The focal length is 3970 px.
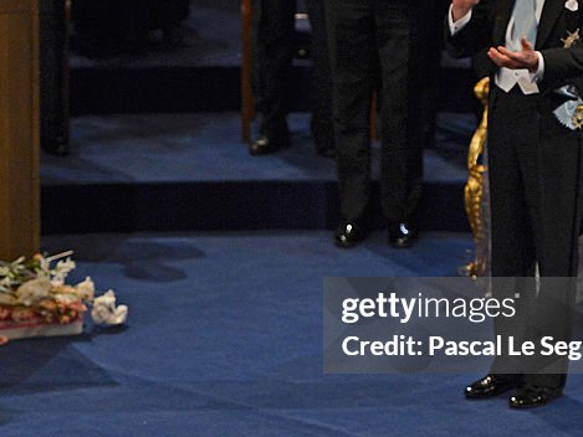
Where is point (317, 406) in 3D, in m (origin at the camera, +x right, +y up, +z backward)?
(0.08, -0.61, -12.85)

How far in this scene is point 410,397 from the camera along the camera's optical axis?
13042 millimetres

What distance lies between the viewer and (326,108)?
17.7 metres

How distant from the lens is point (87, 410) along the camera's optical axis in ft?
41.9

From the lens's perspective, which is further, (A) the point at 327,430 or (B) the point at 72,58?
(B) the point at 72,58

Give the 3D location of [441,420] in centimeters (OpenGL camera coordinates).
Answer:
(47, -64, -1255)

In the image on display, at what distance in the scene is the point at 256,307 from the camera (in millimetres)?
15005

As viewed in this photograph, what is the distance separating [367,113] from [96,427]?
3.98 m

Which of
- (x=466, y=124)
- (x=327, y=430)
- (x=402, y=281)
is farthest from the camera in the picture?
(x=466, y=124)

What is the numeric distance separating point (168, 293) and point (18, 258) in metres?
0.95

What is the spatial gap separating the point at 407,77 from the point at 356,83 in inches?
8.8

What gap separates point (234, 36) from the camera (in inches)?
806

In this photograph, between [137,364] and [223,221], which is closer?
[137,364]

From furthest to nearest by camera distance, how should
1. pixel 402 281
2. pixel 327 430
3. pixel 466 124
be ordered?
pixel 466 124, pixel 402 281, pixel 327 430

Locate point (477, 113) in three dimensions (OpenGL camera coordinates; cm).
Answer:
(84, 47, -1790)

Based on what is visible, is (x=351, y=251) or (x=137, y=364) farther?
(x=351, y=251)

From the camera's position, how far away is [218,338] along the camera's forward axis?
46.8 ft

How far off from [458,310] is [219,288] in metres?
1.17

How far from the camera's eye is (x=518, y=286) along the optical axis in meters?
12.8

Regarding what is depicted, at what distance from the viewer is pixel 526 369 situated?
12.9 metres

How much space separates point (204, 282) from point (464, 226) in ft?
5.40

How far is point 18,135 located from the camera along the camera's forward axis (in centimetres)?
1452

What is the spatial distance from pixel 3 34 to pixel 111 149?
150 inches
